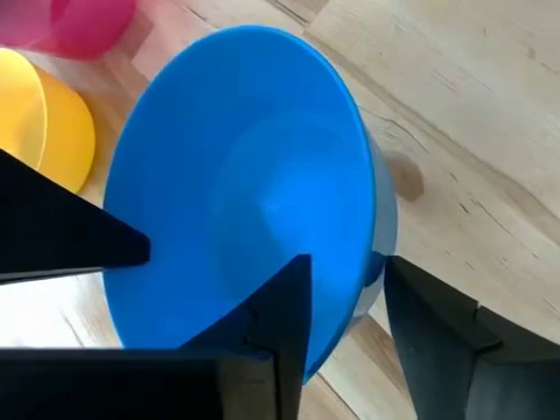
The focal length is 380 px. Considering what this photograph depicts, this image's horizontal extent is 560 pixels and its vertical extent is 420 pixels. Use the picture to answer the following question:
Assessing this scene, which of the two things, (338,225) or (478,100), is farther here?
(478,100)

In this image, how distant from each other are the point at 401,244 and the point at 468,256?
3.3 centimetres

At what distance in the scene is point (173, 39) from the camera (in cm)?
27.6

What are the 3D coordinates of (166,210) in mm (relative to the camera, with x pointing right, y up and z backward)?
(-49, 0, -168)

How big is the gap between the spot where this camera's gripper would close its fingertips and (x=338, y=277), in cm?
2.4

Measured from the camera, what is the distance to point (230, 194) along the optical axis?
16.8 centimetres

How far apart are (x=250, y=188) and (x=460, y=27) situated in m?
0.138

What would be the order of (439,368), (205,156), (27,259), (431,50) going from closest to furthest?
(439,368)
(27,259)
(205,156)
(431,50)

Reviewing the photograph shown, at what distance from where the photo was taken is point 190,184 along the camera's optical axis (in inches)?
6.67

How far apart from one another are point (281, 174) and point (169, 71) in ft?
0.183

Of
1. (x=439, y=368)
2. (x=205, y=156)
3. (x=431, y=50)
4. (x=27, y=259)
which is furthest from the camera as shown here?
(x=431, y=50)

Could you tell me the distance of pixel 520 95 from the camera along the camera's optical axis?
0.565 feet

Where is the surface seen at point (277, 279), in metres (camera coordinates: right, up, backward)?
(-0.001, -0.016, -0.087)

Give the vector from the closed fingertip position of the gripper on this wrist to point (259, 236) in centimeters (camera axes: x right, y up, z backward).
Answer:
(-2.9, 0.9, -5.1)

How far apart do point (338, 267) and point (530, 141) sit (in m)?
0.118

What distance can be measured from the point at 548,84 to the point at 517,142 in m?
0.031

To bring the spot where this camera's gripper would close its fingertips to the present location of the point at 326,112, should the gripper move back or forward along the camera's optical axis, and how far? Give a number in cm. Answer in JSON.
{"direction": "forward", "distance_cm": 2.9}

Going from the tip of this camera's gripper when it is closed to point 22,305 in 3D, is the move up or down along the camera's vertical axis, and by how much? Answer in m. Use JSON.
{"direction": "down", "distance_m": 0.059}

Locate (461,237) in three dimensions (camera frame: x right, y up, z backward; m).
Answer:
(0.091, -0.014, -0.181)

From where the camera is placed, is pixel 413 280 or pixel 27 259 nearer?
pixel 413 280

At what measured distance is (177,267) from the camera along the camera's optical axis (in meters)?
0.167

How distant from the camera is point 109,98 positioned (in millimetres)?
301

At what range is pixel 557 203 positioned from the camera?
163 millimetres

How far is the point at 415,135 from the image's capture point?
19.4 centimetres

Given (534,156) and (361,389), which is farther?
(361,389)

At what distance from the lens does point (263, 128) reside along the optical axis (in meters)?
0.156
